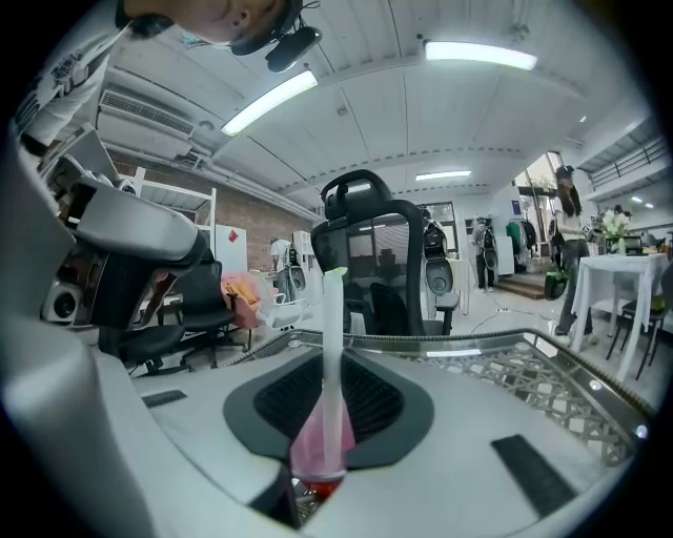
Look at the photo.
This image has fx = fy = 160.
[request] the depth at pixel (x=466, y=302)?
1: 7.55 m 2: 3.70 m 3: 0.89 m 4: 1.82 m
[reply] 4
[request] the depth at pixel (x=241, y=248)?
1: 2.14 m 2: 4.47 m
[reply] 1
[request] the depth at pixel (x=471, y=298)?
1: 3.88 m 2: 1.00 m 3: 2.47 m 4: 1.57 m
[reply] 3
